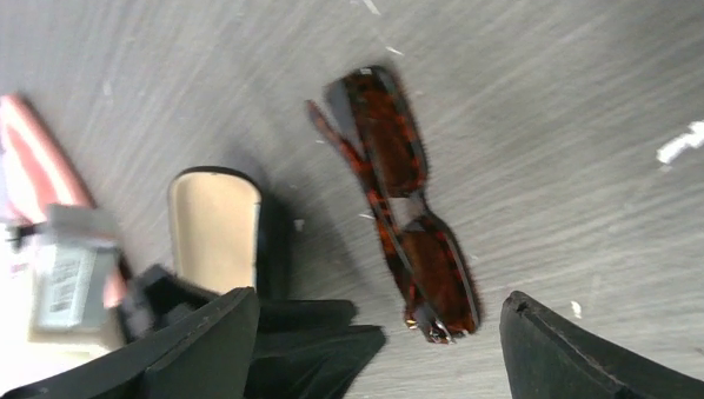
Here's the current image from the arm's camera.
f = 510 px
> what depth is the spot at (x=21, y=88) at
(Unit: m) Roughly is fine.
roughly 0.60 m
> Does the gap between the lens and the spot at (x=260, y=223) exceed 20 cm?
yes
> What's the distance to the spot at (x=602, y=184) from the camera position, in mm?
roughly 193 mm
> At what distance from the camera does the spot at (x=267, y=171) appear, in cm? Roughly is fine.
roughly 34 cm
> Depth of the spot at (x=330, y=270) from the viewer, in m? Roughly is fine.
roughly 0.33 m
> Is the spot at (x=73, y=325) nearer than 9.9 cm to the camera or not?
no
